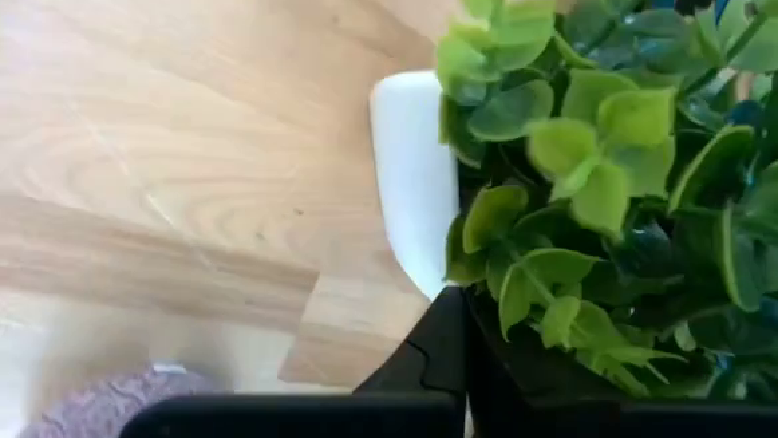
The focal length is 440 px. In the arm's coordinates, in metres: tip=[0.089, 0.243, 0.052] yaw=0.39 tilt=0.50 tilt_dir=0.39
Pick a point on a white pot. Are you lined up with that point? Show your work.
White pot: pixel (415, 181)
Where the gripper would land: (367, 224)
Error right in the image ≈ 0.015 m
Error up in the image ≈ 0.018 m
Image right, in the arm's axes = (cos(yaw), sin(yaw)) = (cos(0.39), sin(0.39)) = (0.925, 0.380)
Image up, in the arm's axes = (-sin(yaw), cos(yaw)) = (-0.380, 0.925)
Move = error right × image right + error up × image up = 0.015 × (0.925, 0.380) + 0.018 × (-0.380, 0.925) = (0.007, 0.022) m
Goal = tip + move = (0.089, 0.243) + (0.007, 0.022) = (0.096, 0.265) m
Distance to move = √(0.007² + 0.022²) = 0.023 m
Lined up (within 0.02 m)? 0.023 ≥ 0.02, so no
